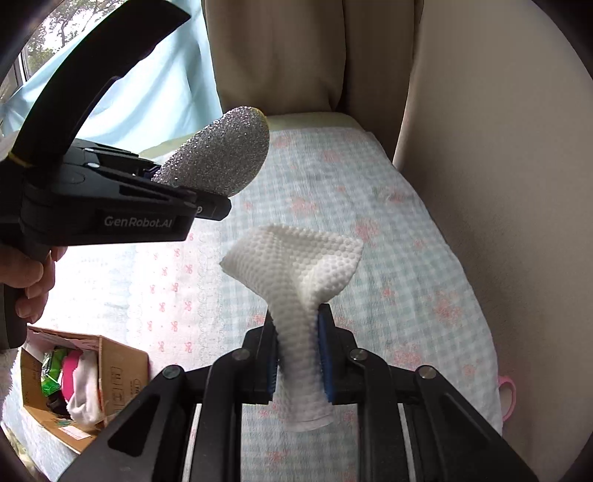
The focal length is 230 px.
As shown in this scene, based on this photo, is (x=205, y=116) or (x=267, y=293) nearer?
(x=267, y=293)

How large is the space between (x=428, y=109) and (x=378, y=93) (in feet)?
0.54

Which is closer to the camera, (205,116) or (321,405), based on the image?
(321,405)

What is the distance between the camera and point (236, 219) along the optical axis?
372mm

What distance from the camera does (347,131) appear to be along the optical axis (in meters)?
0.49

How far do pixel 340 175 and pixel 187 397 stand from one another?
42.1 centimetres

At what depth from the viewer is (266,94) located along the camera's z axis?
1.788ft

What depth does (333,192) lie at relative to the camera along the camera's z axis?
38.9 cm

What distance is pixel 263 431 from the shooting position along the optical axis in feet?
0.68

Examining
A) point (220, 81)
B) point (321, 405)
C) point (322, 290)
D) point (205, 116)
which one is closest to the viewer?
point (321, 405)

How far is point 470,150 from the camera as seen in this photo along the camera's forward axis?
14.03 inches

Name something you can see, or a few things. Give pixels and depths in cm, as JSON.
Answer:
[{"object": "single white dimpled cloth", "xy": [300, 267], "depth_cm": 13.3}, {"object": "pale blue curtain", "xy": [148, 89], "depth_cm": 55.0}]

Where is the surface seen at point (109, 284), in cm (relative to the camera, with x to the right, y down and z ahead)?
(-35.6, 5.7, 32.0)

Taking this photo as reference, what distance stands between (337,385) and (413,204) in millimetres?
385

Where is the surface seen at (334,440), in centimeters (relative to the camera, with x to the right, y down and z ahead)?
(4.3, 21.3, 19.4)

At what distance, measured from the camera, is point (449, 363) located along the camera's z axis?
22.5 cm

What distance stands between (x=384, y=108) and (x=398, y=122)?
0.07 m

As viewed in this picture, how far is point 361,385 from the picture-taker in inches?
2.60
